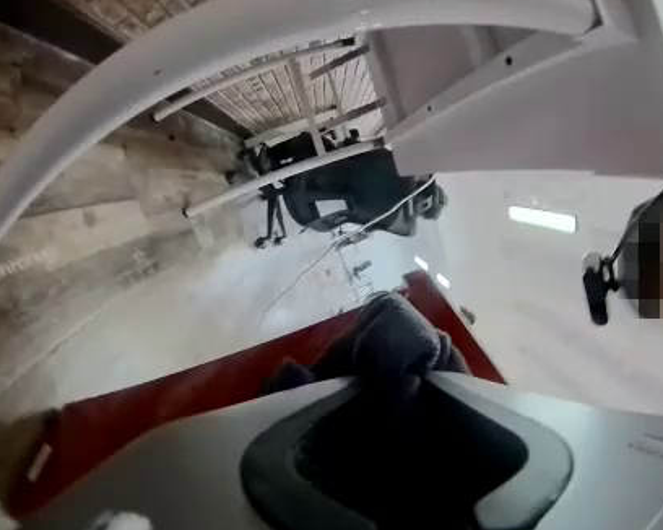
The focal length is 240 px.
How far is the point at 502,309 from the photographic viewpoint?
165.90 inches

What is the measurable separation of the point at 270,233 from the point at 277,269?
0.289 metres

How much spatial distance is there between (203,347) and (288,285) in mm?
1088

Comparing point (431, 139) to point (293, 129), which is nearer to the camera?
point (431, 139)

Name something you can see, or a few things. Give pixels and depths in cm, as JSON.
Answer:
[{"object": "dark bunched cloth", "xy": [398, 340], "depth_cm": 10.2}]

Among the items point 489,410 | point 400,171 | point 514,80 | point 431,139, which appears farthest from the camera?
point 400,171

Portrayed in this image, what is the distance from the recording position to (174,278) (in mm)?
671

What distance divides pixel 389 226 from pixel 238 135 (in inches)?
48.53

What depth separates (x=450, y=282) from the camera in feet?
14.619

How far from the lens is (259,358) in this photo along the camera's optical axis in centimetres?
22.2

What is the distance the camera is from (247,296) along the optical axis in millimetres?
1090

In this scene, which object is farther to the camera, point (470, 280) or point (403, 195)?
point (470, 280)

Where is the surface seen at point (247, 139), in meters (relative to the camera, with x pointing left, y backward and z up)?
(0.651, -1.726, 0.911)

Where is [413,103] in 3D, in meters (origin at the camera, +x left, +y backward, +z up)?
(-0.175, -0.488, 0.384)

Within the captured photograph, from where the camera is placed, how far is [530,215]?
247.7 cm

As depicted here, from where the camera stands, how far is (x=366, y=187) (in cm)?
119.5

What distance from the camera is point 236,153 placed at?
1513 mm

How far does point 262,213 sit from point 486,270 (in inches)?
171.96
